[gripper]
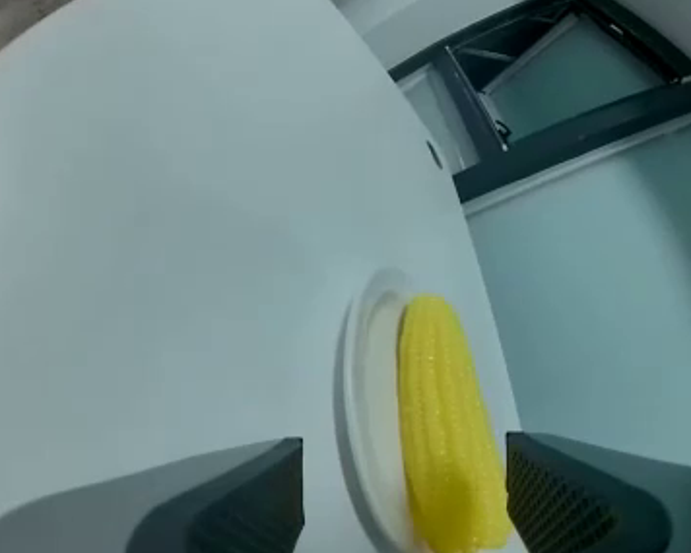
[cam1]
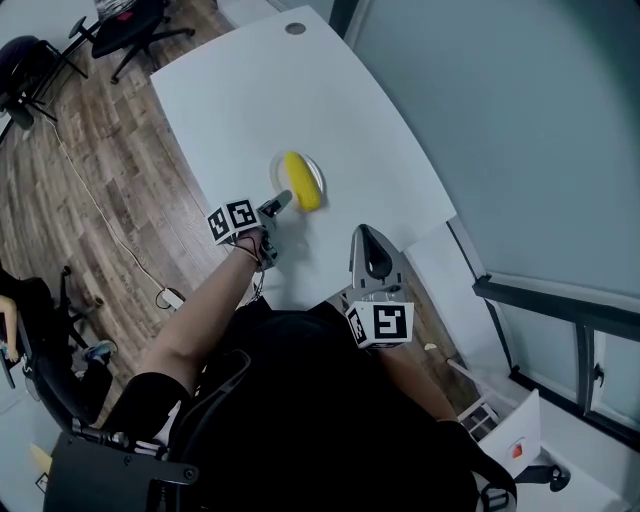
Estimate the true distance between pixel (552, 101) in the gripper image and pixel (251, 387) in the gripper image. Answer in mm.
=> 1524
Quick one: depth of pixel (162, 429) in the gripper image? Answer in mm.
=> 94
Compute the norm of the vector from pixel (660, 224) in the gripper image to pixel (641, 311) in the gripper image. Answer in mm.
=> 274
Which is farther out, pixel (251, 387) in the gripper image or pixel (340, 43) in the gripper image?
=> pixel (340, 43) in the gripper image
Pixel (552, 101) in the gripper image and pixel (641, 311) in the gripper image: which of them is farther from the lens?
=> pixel (552, 101) in the gripper image
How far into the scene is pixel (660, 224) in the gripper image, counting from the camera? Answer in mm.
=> 531
